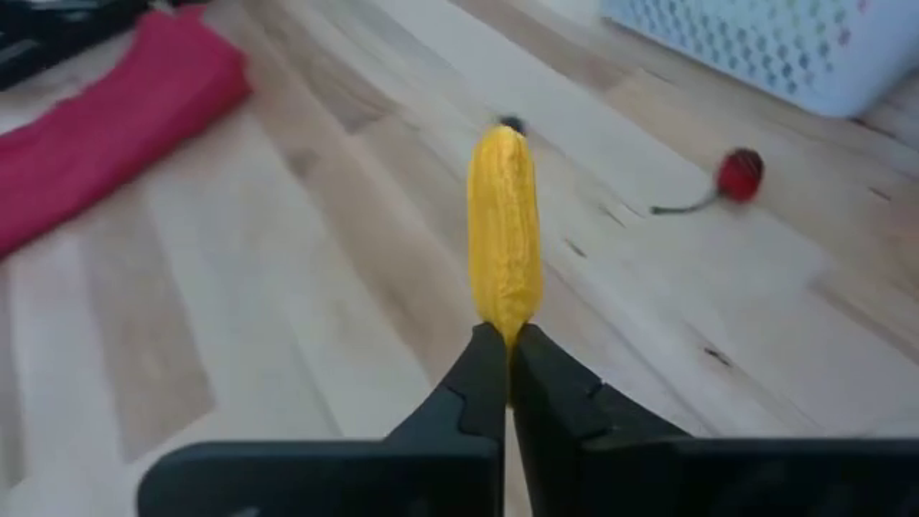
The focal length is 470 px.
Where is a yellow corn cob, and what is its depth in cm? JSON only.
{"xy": [506, 266], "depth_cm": 10.1}
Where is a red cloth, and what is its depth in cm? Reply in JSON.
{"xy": [174, 85], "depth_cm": 31.8}
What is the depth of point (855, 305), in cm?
19.1
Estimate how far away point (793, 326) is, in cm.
19.1
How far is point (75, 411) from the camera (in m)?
0.227
